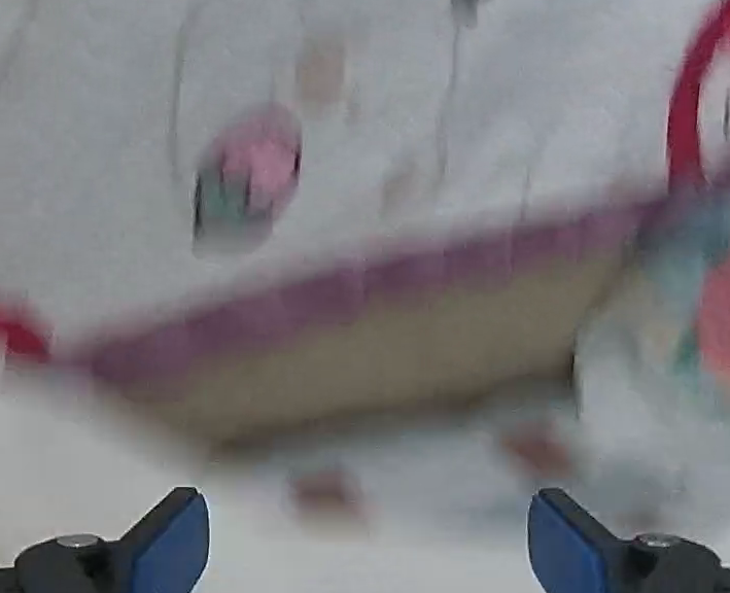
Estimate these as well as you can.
Prompt: What distance is the white blanket at (43,49) from the camera at in cm? Number only.
Response: 35.5

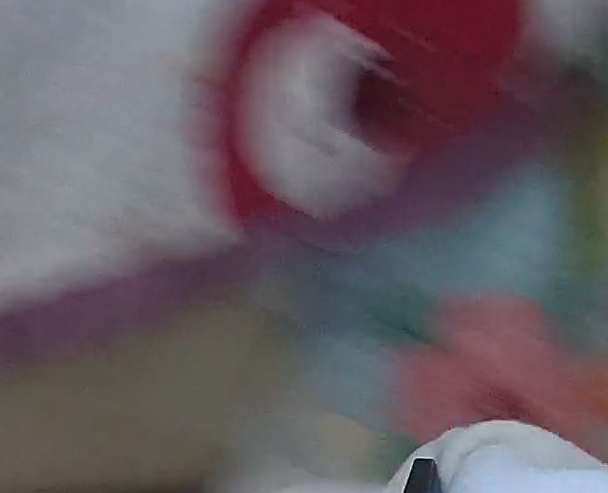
Prompt: What distance is the point at (180,295) from the camera at in cm? Number only.
Response: 44.9

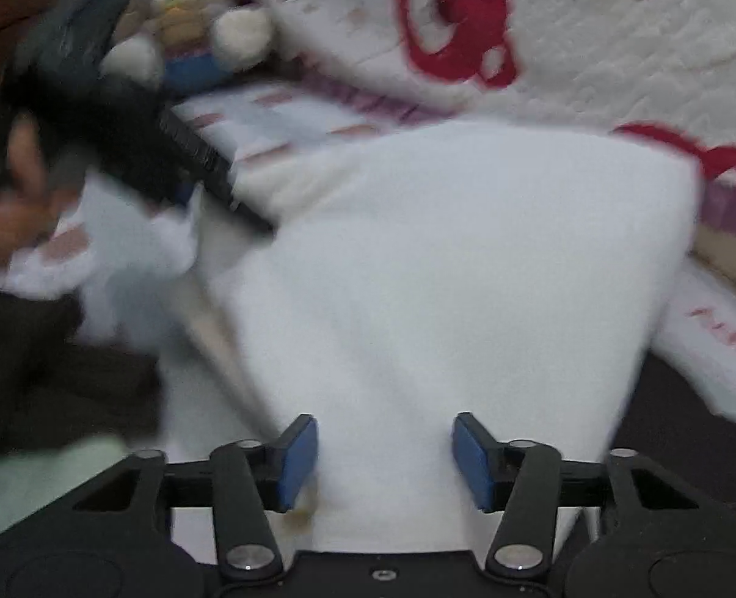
Prompt: What distance is the soft toy at (195,14) from the camera at in cm? Number only.
Response: 68.7

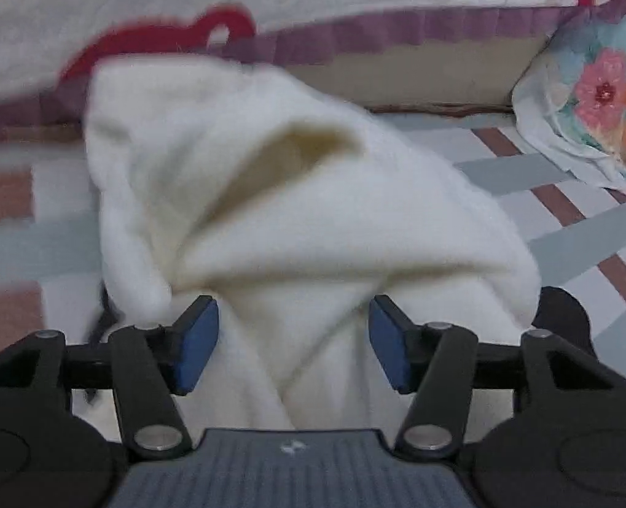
Prompt: What distance is the point at (407,8) from the camera at in cm? Number only.
Response: 46.4

